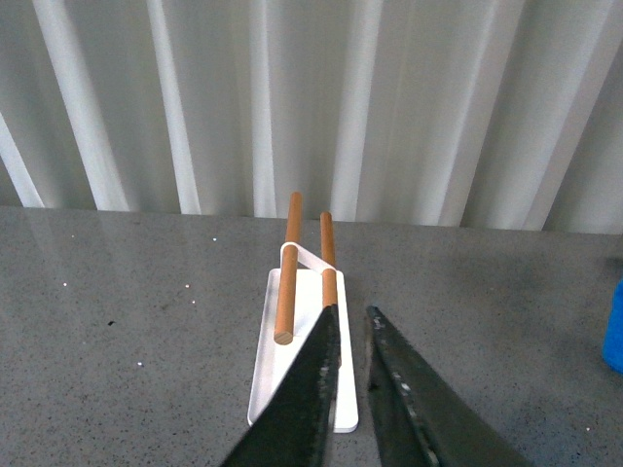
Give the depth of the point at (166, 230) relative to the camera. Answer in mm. approx. 674 mm
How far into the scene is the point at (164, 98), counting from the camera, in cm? approx. 59.6 cm
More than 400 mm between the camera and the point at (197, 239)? yep
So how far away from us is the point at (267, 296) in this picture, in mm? approx. 528 mm
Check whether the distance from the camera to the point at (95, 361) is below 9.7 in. nope
